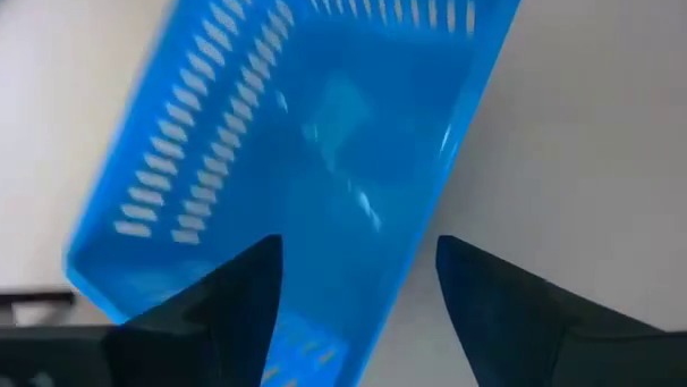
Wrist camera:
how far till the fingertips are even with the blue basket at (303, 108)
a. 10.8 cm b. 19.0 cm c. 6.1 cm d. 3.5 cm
a
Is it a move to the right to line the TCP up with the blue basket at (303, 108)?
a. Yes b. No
b
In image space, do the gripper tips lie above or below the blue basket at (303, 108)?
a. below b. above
a
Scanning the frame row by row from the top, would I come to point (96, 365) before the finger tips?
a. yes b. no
b
